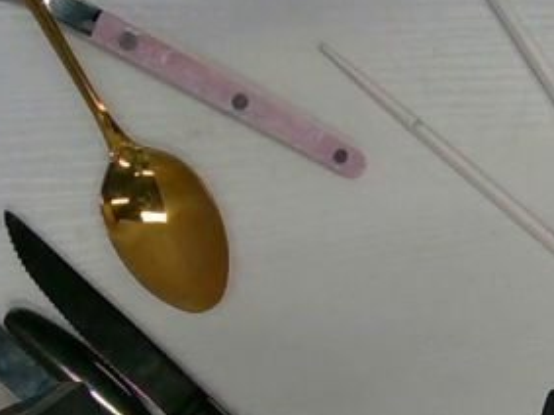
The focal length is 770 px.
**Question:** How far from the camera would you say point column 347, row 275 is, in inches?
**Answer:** Depth: 13.0in.

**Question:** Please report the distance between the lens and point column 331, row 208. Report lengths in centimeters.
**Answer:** That's 32.6cm.

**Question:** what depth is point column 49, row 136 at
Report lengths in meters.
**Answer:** Point column 49, row 136 sits about 0.303m away.

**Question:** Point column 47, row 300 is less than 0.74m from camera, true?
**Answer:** Yes.

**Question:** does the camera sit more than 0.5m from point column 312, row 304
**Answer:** No.

